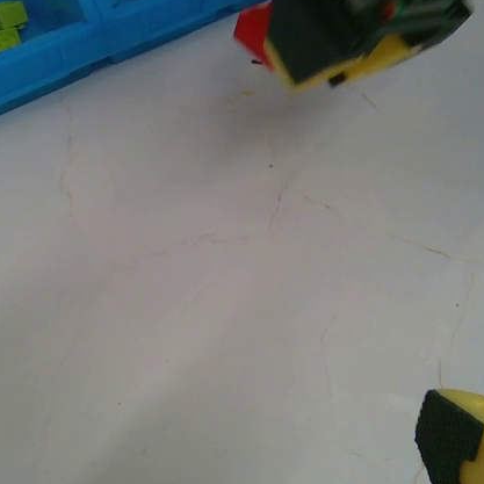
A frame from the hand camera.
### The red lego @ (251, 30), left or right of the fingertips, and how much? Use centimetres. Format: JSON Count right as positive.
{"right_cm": 4.2}

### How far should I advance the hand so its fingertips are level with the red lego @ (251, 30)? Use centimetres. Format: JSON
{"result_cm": 26.1}

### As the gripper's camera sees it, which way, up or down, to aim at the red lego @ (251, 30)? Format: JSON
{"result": "up"}

